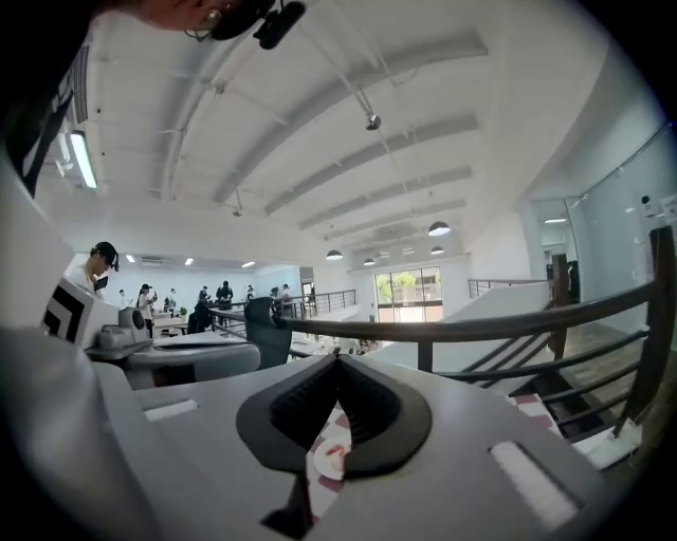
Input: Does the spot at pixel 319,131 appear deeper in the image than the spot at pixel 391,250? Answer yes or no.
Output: no
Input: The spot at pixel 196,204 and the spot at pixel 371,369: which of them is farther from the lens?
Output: The spot at pixel 196,204 is the farther one.
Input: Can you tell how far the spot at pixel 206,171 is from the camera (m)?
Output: It's about 2.25 m away.
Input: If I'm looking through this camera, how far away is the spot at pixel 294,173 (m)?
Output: Close to 3.11 m.
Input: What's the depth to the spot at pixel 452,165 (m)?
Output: Approximately 2.76 m.
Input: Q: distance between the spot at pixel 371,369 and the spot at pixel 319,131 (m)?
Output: Straight line: 3.17 m.
